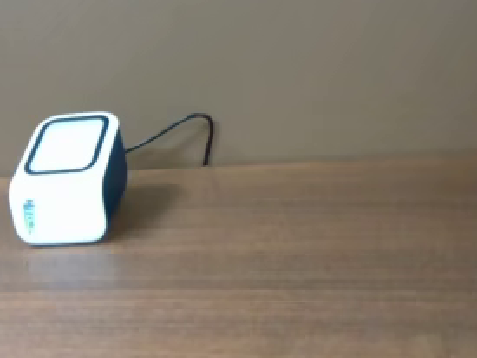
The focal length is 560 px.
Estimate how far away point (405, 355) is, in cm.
34.6
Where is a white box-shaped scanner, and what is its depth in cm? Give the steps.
Location: (70, 174)
Opposite edges: (13, 179), (125, 179)
Span in pixels = 125 - 13 = 112 px
Physical span ≈ 10.4 cm
Depth = focal length * physical span / span in pixels = 560 * 10.4 / 112 = 52.0 cm
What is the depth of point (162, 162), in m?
0.656
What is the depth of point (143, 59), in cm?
60.2
